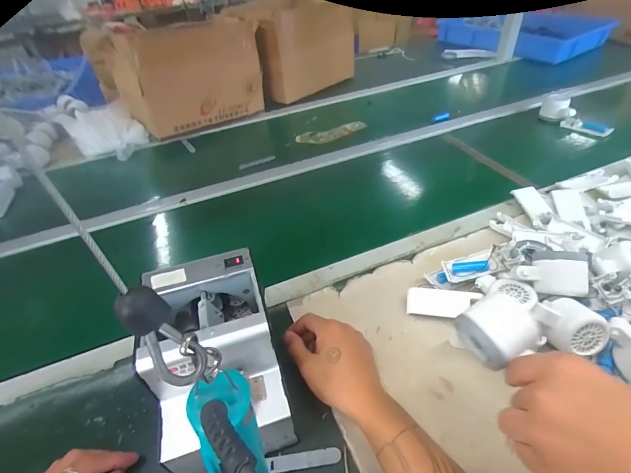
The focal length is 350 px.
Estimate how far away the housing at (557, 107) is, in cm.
89.6
